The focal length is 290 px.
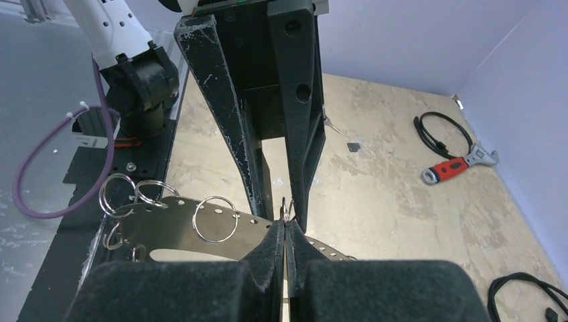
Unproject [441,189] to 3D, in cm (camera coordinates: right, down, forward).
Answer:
(30.9, 5.0, 59.1)

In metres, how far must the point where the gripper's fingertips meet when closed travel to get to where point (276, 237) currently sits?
0.036

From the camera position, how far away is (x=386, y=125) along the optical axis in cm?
67.2

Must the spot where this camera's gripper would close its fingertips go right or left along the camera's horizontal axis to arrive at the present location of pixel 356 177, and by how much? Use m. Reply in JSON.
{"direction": "right", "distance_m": 0.129}

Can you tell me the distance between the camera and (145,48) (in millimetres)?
376

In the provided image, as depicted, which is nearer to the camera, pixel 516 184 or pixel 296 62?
pixel 296 62

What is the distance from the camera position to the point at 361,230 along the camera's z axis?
48.5cm

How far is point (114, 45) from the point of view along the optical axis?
0.351 metres

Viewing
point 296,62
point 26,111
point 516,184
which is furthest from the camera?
point 516,184

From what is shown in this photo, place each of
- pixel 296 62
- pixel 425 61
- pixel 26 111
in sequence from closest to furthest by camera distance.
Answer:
pixel 296 62
pixel 26 111
pixel 425 61

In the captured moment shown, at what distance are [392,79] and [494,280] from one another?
53.5cm

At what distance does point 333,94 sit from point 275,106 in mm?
544

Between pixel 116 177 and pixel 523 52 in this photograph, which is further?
pixel 523 52

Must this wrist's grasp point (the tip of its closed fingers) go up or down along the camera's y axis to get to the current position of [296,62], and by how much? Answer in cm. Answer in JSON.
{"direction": "up", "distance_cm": 7.7}

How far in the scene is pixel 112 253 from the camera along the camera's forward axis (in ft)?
1.208

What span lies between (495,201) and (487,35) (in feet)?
1.364

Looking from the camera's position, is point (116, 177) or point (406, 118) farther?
point (406, 118)

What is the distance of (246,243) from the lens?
0.178 metres

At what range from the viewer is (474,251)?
0.517m

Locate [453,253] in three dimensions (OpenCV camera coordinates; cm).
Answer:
(28.6, 15.4, 50.3)

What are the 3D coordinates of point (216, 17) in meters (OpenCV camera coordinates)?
(-0.037, -0.073, 0.145)

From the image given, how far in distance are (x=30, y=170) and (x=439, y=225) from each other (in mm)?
660

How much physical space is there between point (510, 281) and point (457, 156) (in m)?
0.278

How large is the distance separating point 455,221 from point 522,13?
1.742 feet

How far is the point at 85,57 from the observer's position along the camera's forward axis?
0.550m

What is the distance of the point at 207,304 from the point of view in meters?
0.030

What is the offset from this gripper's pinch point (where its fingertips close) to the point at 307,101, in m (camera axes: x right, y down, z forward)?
(0.011, -0.060, 0.006)
